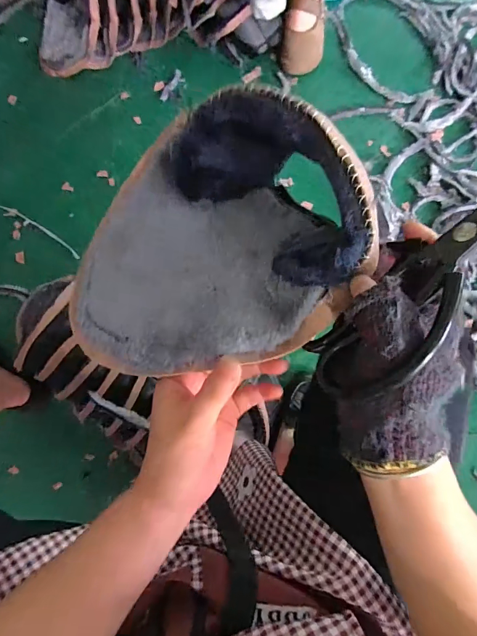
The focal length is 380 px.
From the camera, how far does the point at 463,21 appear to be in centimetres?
89.5

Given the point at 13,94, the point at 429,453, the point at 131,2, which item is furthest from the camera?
the point at 13,94

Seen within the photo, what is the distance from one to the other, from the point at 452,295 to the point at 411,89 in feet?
2.876

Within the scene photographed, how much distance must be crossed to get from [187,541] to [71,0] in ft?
3.528

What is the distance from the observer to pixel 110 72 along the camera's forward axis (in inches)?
33.85

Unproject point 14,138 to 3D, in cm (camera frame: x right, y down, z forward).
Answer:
(-51.3, -41.1, 85.9)

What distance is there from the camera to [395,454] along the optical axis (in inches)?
8.86

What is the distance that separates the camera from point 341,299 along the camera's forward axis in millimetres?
232

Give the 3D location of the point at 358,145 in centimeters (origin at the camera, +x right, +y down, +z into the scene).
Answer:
(27.0, -38.7, 84.1)

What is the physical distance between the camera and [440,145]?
0.830m

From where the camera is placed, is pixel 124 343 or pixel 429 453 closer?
pixel 429 453

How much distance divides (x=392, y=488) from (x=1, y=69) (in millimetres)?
1110

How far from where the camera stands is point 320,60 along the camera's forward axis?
86.7 cm

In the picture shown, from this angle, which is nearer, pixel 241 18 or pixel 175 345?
pixel 175 345

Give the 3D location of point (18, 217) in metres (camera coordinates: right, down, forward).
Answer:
(-0.467, -0.214, 0.795)

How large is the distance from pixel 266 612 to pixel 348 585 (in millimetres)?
70

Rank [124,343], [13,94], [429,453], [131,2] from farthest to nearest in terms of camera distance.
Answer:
1. [13,94]
2. [131,2]
3. [124,343]
4. [429,453]

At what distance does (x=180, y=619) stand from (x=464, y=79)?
1.118 metres

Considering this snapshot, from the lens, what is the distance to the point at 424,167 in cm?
82.6

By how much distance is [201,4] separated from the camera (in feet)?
2.611

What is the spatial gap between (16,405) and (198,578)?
49.4 cm

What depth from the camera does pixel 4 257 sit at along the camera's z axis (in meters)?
0.775

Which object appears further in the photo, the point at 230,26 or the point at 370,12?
the point at 370,12
